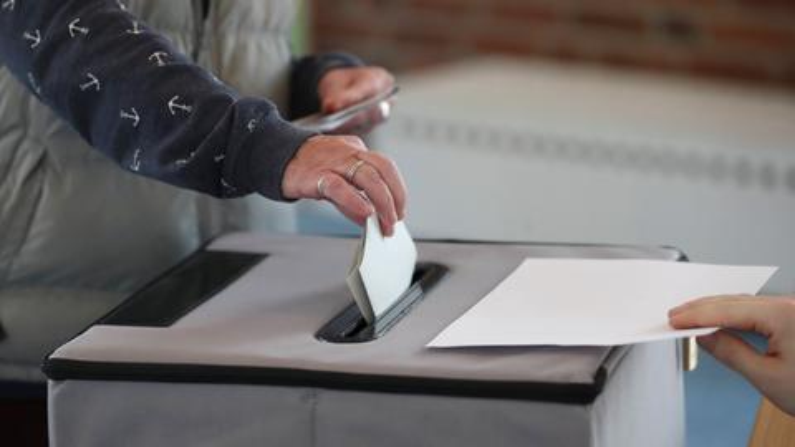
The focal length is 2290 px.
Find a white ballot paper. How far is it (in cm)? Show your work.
Pixel: (593, 302)
Opposite edges: (428, 345), (775, 269)
Apparent size = sqrt((775 - 428)**2 + (345 - 269)**2) = 355 px
Physical size ~ 29.0 cm
Depth = focal length * physical size / apparent size = 2290 * 29.0 / 355 = 187.1 cm
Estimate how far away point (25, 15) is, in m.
1.988
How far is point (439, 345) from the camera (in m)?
1.761
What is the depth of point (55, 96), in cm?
197.4
